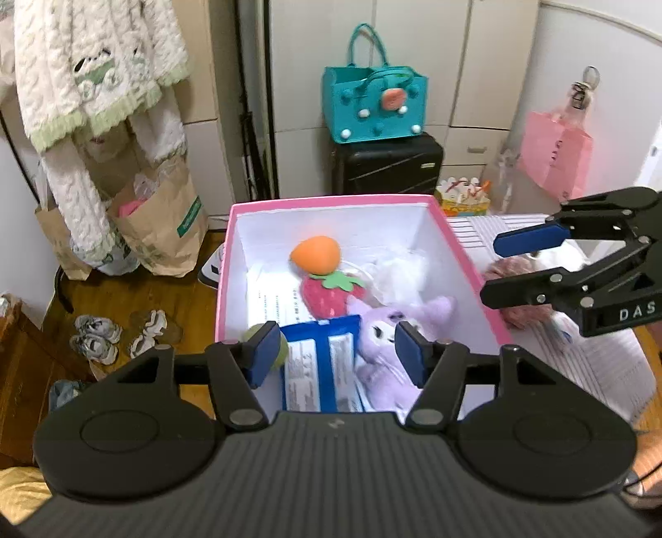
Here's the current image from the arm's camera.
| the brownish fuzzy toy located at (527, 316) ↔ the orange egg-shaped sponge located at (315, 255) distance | 25.0 cm |
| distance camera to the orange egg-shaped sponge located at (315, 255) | 30.8 cm |
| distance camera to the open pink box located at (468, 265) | 24.7 cm |
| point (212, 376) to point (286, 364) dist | 20.2 cm |
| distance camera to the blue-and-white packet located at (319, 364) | 26.8 cm |
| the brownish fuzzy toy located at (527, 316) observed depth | 29.9 cm |
